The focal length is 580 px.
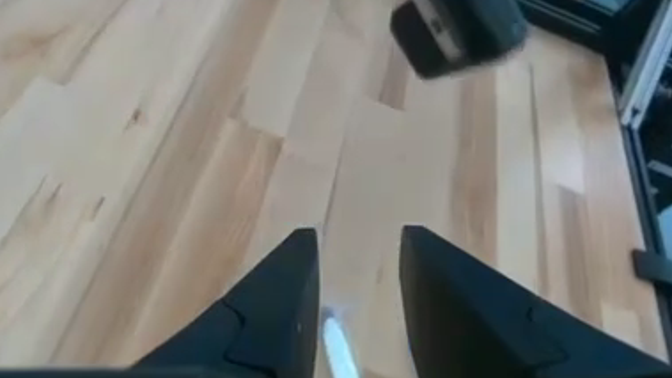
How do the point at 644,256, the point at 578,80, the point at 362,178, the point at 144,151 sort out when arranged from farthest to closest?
the point at 578,80, the point at 644,256, the point at 362,178, the point at 144,151

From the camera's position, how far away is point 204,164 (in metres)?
0.388

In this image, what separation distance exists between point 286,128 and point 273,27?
0.369ft

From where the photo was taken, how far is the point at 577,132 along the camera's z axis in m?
0.556

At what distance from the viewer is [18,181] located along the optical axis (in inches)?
13.21

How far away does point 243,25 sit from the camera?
1.568ft

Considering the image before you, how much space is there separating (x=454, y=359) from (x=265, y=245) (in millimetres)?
299

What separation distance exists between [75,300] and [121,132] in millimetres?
120

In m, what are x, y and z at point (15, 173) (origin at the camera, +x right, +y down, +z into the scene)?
(-0.194, -0.010, 0.338)

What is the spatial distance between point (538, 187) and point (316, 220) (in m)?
0.209

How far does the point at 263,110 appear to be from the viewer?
43.4cm

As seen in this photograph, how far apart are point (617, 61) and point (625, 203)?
0.210 m

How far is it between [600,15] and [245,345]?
2.306 feet

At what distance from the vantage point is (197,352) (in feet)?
0.204

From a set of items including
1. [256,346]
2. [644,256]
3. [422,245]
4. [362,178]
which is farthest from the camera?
[644,256]

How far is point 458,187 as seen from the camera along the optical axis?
0.460 m

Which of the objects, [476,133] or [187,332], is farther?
[476,133]

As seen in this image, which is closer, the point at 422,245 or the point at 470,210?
the point at 422,245

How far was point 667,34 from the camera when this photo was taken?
0.589 metres

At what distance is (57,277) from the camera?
1.031 feet

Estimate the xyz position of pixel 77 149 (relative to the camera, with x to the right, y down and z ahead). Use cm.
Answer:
(-16.6, -2.5, 36.0)

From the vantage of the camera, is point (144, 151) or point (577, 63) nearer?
point (144, 151)

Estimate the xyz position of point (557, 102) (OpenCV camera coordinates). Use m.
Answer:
(0.219, -0.087, 0.572)
